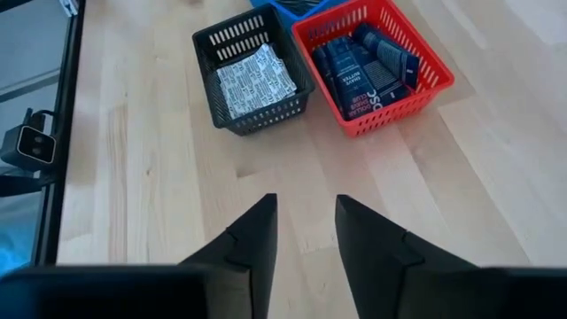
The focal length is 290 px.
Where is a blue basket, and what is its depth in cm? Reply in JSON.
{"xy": [288, 17], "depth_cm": 34.3}
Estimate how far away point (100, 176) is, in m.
0.371
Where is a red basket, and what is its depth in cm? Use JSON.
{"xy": [335, 22], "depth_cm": 34.0}
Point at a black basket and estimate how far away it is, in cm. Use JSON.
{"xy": [229, 41], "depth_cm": 38.1}
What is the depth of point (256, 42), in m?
0.389
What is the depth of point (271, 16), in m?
0.365
